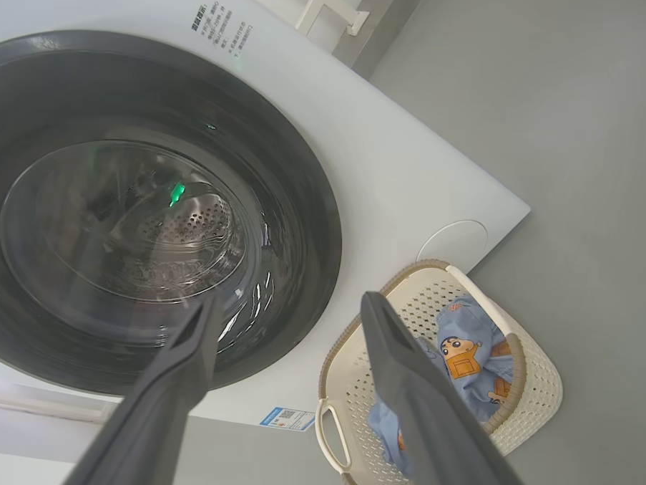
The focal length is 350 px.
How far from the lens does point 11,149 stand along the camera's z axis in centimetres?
30.0

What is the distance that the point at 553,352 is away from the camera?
1.484ft

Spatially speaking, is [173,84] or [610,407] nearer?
[173,84]

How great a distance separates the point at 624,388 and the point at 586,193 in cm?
24.9

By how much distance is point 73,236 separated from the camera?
1.325 feet

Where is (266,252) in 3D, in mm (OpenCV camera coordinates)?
(-75, 13, 457)

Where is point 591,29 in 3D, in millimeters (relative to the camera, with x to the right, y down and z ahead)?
(408, -323, 591)

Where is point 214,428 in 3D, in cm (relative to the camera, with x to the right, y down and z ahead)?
(-37.2, 63.7, 112.2)

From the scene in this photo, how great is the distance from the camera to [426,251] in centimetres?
51.7

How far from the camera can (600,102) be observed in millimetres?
536

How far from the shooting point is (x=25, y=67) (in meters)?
0.26

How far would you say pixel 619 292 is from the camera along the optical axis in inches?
16.74

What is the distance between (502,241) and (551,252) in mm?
74

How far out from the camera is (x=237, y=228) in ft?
1.50

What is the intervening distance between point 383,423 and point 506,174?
17.24 inches

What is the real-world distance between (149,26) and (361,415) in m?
0.57

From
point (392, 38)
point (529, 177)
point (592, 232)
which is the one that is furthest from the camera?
point (392, 38)

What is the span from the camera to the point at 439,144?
0.43 meters

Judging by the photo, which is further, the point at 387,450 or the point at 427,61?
the point at 427,61

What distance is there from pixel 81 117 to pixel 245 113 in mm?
150

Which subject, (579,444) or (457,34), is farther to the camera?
(457,34)

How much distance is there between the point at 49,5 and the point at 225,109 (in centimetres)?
16.2

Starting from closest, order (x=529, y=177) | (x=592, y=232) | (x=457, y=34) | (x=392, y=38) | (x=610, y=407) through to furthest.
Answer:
(x=610, y=407)
(x=592, y=232)
(x=529, y=177)
(x=457, y=34)
(x=392, y=38)
